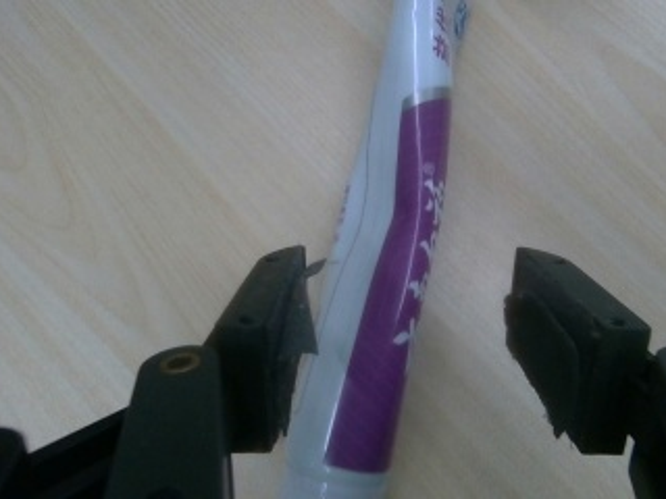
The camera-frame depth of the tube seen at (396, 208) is 0.125 meters.
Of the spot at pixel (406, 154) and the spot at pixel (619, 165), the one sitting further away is the spot at pixel (619, 165).
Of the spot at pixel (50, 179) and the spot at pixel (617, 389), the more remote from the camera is the spot at pixel (50, 179).
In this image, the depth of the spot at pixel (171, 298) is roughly 0.158 meters.
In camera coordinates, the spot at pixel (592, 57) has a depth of 0.166 meters.
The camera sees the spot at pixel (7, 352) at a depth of 0.158 meters.
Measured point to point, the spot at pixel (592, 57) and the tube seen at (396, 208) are 0.112 meters apart.
